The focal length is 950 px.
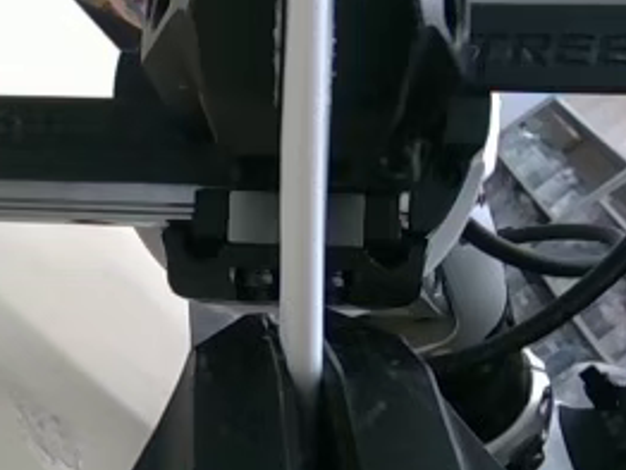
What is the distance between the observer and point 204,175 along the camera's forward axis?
128 mm

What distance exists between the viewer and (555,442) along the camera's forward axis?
33.1cm

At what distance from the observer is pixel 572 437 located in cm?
33.4

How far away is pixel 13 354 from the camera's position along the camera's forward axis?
0.902ft

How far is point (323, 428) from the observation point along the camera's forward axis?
2.98 inches

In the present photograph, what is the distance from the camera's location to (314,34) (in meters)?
0.076

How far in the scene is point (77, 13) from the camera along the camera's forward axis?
63.3 cm

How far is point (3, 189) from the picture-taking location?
0.137m

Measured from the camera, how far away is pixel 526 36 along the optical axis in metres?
0.143
